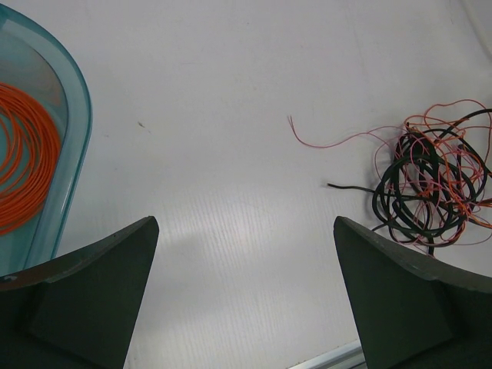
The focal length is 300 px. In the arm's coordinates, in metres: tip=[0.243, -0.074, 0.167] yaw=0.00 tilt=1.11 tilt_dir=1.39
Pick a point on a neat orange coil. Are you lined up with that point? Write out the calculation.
Neat orange coil: at (28, 165)
Spot straight below the gripper: (194, 236)
Error right in the picture ≈ -0.146 m
Error up in the picture ≈ 0.058 m
Picture right, in the arm's axes = (cos(yaw), sin(yaw)) = (cos(0.00), sin(0.00)) = (1.000, 0.000)
Picture up, in the arm's axes = (-sin(yaw), cos(yaw)) = (0.000, 1.000)
Move = error right × picture right + error up × picture up = -0.146 × (1.000, 0.000) + 0.058 × (0.000, 1.000) = (-0.146, 0.058) m
Target = tip + move = (0.243, -0.074) + (-0.146, 0.058) = (0.097, -0.016) m
Distance to move = √((-0.146)² + 0.058²) = 0.157 m
Lined up (within 0.02 m)? 0.157 ≥ 0.02, so no
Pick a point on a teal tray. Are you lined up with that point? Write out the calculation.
Teal tray: at (36, 64)
Spot straight below the gripper: (194, 236)
Error right in the picture ≈ -0.130 m
Error up in the picture ≈ 0.121 m
Picture right, in the arm's axes = (cos(yaw), sin(yaw)) = (cos(0.00), sin(0.00)) = (1.000, 0.000)
Picture up, in the arm's axes = (-sin(yaw), cos(yaw)) = (0.000, 1.000)
Move = error right × picture right + error up × picture up = -0.130 × (1.000, 0.000) + 0.121 × (0.000, 1.000) = (-0.130, 0.121) m
Target = tip + move = (0.243, -0.074) + (-0.130, 0.121) = (0.113, 0.047) m
Distance to move = √((-0.130)² + 0.121²) = 0.178 m
Lined up (within 0.02 m)? 0.178 ≥ 0.02, so no
